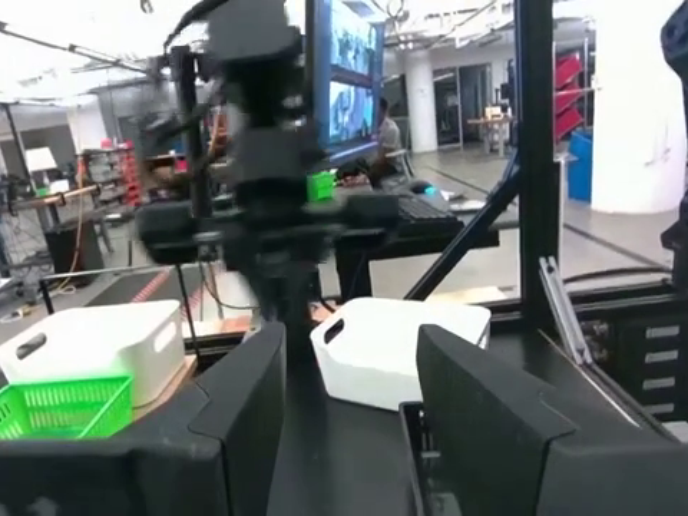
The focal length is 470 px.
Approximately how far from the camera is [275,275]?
0.318 meters

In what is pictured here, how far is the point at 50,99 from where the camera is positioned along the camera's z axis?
411.7 centimetres

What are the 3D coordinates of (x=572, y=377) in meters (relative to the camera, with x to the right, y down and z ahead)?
(0.270, 0.142, 0.566)

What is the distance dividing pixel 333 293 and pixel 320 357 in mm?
552

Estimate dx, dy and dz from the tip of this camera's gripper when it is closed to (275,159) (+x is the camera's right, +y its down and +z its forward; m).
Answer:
(-0.047, -0.084, 0.191)

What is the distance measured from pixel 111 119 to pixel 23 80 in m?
0.814

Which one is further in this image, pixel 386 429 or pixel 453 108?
pixel 453 108

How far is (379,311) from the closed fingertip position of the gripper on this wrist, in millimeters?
543

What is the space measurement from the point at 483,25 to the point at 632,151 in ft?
5.804

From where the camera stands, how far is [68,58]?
413.0cm

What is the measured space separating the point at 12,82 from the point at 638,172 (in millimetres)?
5395

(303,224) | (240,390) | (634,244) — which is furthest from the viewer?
(634,244)

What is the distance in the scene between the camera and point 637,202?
12.640 feet

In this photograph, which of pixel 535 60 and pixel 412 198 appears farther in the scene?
pixel 412 198

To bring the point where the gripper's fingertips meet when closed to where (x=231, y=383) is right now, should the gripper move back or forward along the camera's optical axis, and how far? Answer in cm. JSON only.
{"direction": "back", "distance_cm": 3.7}

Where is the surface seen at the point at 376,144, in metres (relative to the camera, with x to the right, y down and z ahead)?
(0.095, -0.346, 1.425)

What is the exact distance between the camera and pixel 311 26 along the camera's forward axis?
32.80 inches

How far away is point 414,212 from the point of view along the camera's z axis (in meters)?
1.094

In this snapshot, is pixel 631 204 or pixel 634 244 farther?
pixel 631 204

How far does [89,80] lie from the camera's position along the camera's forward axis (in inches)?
167.76

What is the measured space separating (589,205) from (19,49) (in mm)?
5293

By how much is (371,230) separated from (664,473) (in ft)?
1.005

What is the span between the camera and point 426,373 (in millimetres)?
100

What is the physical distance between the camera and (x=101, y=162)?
4.117m

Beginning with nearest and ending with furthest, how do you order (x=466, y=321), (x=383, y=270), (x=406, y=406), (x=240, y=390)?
1. (x=240, y=390)
2. (x=406, y=406)
3. (x=466, y=321)
4. (x=383, y=270)

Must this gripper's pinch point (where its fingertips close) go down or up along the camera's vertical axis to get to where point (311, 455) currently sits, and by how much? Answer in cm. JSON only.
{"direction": "down", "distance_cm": 18.4}

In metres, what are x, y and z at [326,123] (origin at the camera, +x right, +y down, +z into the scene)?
(-0.039, -0.279, 0.969)
